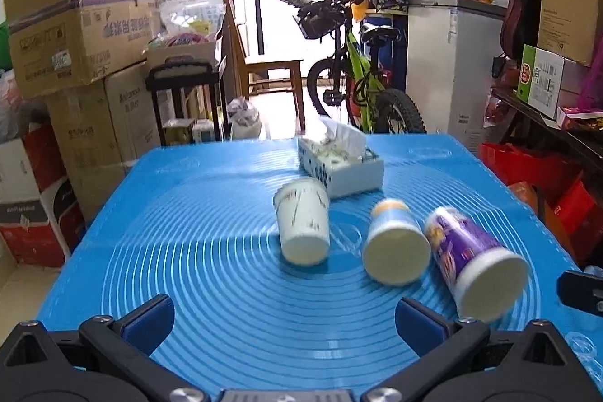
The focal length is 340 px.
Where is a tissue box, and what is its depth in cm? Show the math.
Location: (343, 174)
Opposite edges: (334, 198), (341, 151)
Size in pixels = sqrt((341 - 334)^2 + (198 - 151)^2) = 48 px
Physical size ≈ 6.9 cm
Depth = focal length * physical size / size in pixels = 340 * 6.9 / 48 = 48.9 cm
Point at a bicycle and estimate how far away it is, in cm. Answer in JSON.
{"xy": [385, 109], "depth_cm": 98.1}
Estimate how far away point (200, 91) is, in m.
1.514
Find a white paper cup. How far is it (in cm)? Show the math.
Location: (300, 201)
Opposite edges: (297, 179), (312, 265)
Size in pixels = sqrt((312 - 297)^2 + (265 - 179)^2) = 87 px
Physical size ≈ 10.0 cm
Depth = focal length * physical size / size in pixels = 340 * 10.0 / 87 = 39.1 cm
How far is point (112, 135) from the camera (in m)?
0.812
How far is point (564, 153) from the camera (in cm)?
91.8
